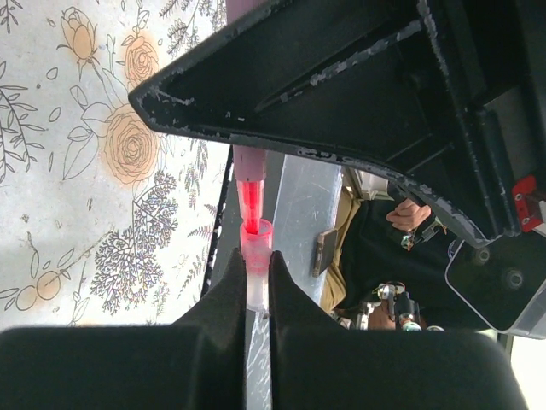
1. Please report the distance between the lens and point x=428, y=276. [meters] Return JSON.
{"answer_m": 1.043}
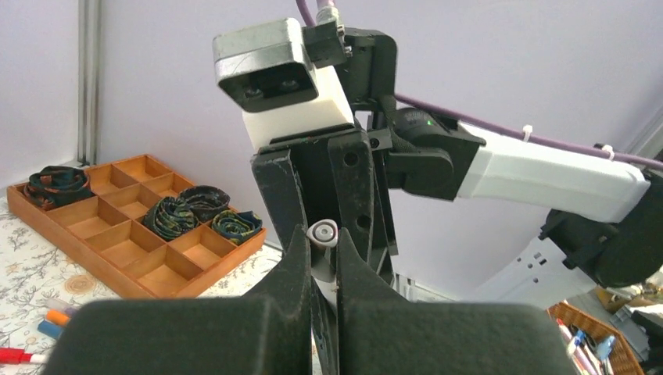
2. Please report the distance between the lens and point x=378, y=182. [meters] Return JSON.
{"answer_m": 0.204}
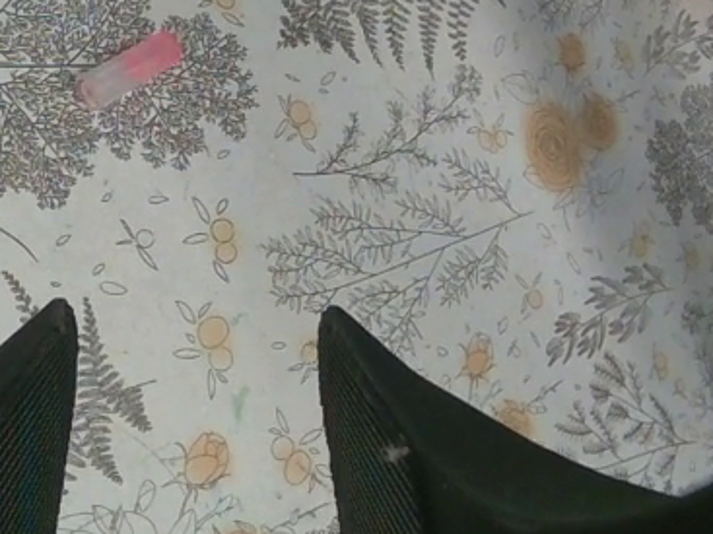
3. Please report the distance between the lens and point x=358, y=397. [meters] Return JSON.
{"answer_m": 0.111}
